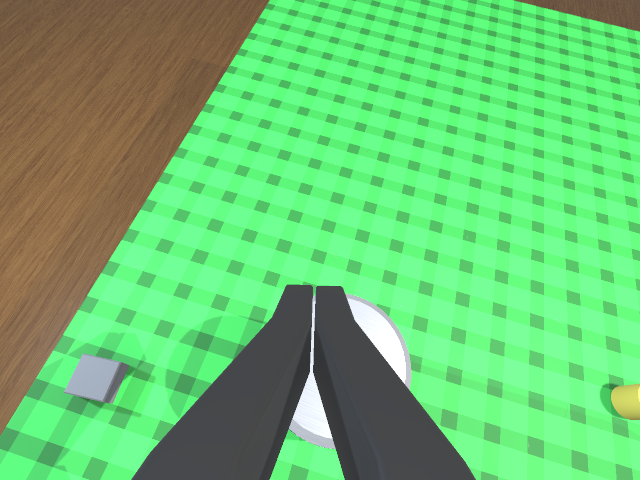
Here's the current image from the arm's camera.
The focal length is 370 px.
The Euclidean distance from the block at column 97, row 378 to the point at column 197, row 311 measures 0.079 metres.
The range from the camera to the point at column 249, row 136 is 0.381 metres.
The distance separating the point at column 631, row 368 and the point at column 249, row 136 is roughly 0.398 metres.
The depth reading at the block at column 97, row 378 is 0.253 metres.
